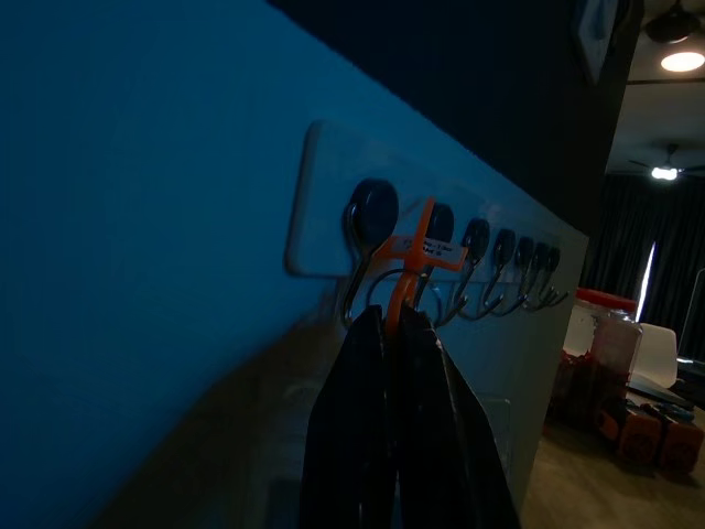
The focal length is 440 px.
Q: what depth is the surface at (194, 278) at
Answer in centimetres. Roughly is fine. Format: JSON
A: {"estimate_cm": 8}
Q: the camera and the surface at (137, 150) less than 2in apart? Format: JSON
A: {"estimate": false}
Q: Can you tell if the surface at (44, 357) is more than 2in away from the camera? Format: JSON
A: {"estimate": true}
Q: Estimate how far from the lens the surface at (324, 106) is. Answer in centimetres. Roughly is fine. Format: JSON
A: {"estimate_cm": 10}
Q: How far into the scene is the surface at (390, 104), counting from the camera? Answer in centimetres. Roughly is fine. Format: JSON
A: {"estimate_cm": 12}
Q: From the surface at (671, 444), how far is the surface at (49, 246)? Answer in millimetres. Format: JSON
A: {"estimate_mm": 914}
